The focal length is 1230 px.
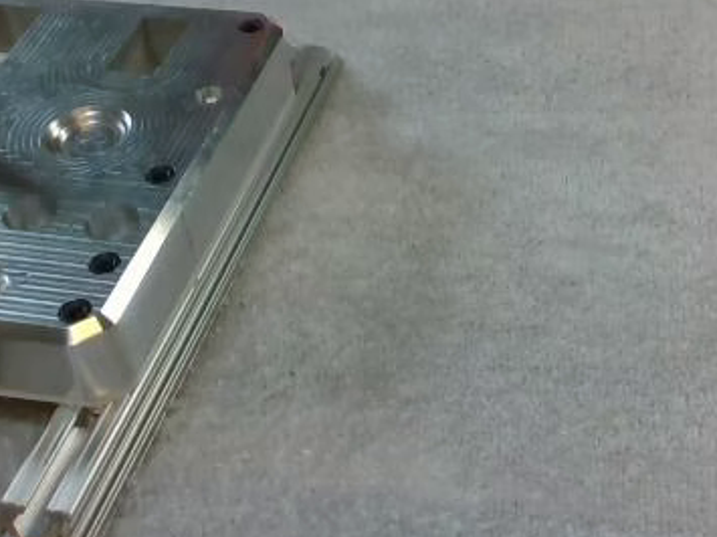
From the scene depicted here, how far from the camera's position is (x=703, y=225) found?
1.542 feet

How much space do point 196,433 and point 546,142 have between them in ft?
0.645

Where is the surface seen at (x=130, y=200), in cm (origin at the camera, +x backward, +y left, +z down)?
(-43.2, 7.8, -2.3)

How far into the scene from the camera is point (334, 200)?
0.507 meters

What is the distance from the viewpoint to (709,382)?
413mm

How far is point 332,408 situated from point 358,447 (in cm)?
2.0

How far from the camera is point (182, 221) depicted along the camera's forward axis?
16.91 inches

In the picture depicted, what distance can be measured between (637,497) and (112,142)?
226 millimetres

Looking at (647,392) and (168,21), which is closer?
(647,392)

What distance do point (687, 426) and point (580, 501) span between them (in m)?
0.047

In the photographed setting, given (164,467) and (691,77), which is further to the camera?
(691,77)

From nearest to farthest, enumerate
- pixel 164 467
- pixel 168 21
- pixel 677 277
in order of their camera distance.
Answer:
pixel 164 467 → pixel 677 277 → pixel 168 21

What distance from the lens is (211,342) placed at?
457 millimetres

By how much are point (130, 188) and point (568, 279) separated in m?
0.162

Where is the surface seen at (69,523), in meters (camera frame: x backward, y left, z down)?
(-0.381, 0.087, 0.078)

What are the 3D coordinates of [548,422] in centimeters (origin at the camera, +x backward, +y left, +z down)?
(-41.0, -6.4, 5.2)

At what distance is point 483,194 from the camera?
49.9 centimetres

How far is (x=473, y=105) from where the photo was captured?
0.544 m

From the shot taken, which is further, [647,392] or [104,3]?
[104,3]

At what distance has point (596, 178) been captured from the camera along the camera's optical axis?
49.8 centimetres

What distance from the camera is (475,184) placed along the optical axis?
1.654 feet

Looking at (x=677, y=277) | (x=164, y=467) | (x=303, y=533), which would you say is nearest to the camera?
(x=303, y=533)

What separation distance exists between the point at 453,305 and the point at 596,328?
0.054m
